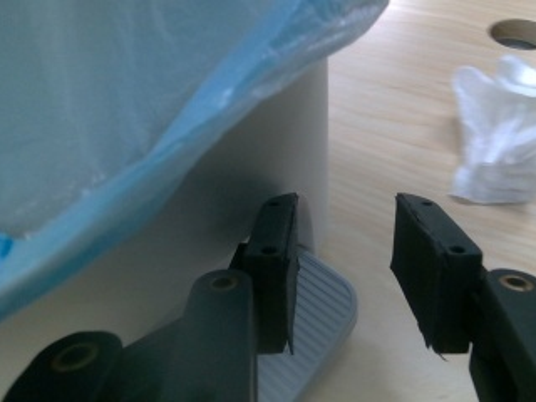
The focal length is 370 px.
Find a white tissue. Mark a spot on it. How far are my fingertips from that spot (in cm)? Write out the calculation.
Where the fingertips would meet: pixel (343, 221), depth ≈ 11.2 cm
White tissue: pixel (520, 108), depth ≈ 18.8 cm
Forward = object depth - fingertip depth = 18.8 - 11.2 = 7.6 cm
Right of the fingertips ≈ 9.8 cm
Down from the fingertips ≈ -5.5 cm
Total distance = sqrt(forward^2 + right^2 + down^2) = sqrt(7.6^2 + 9.8^2 + (-5.5)^2) = 13.6 cm
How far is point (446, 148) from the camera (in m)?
0.22
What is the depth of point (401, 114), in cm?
24.3
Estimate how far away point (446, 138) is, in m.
0.23
